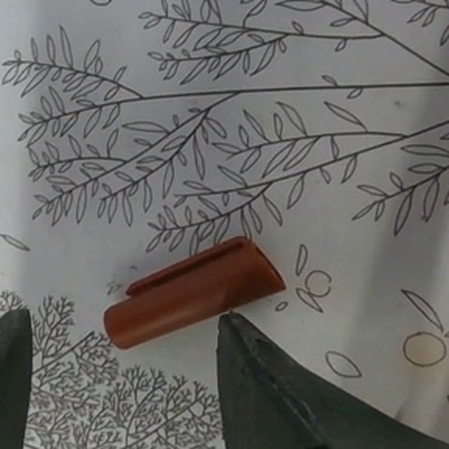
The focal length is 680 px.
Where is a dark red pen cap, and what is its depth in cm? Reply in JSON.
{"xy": [193, 292], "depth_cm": 15.1}
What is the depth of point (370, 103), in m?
0.141
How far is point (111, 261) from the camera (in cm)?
16.6
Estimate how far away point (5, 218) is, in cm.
17.3
